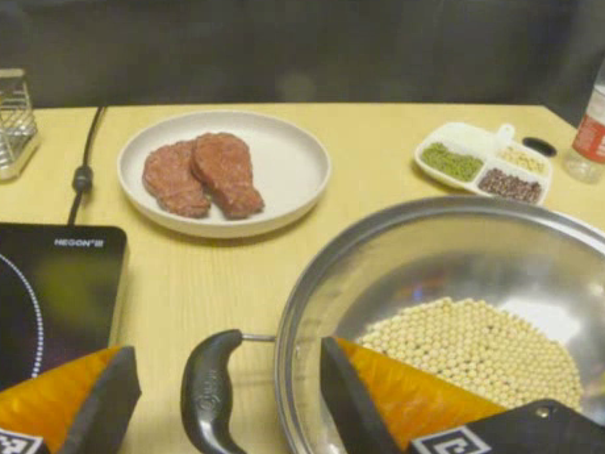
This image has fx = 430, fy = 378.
depth margin the spot at pixel (x=253, y=46) over the spot at pixel (x=441, y=225)	242 millimeters
the spot at pixel (x=242, y=169) camera distance	414 millimeters
distance camera to the steel pot seen at (x=509, y=283)	302 millimeters
the spot at pixel (x=1, y=44) range from camera	425 millimeters
the spot at pixel (x=330, y=46) depth	562 millimeters
the spot at pixel (x=507, y=417) observed depth	95 millimeters
depth of the spot at pixel (x=24, y=100)	391 millimeters
Distance (the spot at pixel (x=242, y=169), the steel pot seen at (x=509, y=283))	278 millimeters
